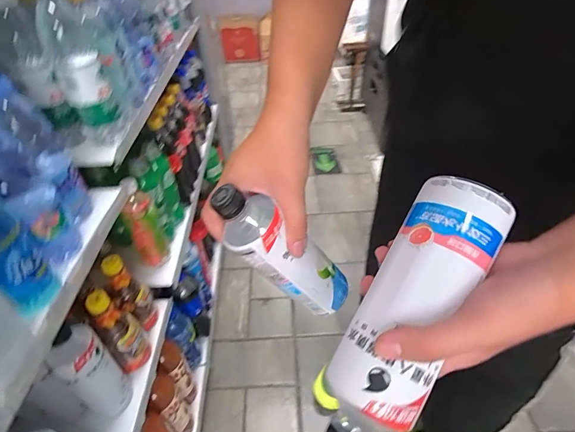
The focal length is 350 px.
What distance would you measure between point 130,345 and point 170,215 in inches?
12.74

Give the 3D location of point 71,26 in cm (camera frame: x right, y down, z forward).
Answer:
(-31.9, -27.9, 51.2)

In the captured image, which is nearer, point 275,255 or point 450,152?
point 275,255

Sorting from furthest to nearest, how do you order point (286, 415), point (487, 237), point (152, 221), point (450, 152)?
point (286, 415) > point (152, 221) > point (450, 152) > point (487, 237)

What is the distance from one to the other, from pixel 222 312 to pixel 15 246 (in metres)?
0.90

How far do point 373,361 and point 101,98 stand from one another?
0.52 metres

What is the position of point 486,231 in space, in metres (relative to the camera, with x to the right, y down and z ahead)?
(0.135, 0.010, 0.239)

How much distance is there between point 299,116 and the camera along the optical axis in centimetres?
32.6

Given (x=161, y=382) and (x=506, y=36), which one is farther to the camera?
(x=161, y=382)

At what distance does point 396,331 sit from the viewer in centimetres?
22.5

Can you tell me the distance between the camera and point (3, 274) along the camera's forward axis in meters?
0.34

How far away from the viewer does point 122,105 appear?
22.84 inches

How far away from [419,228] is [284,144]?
0.464 feet

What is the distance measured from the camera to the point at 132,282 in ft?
2.10

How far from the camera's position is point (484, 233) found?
0.778 feet

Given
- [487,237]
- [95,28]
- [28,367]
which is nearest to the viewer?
[487,237]

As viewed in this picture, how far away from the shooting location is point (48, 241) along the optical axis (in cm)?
40.3

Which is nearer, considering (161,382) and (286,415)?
(161,382)

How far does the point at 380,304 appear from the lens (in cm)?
24.3

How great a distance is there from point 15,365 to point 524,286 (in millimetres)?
433

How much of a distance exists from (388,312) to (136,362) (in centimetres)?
56.1

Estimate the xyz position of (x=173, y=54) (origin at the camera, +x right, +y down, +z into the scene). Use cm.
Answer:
(-30.1, -42.8, 92.1)

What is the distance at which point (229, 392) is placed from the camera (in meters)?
0.98
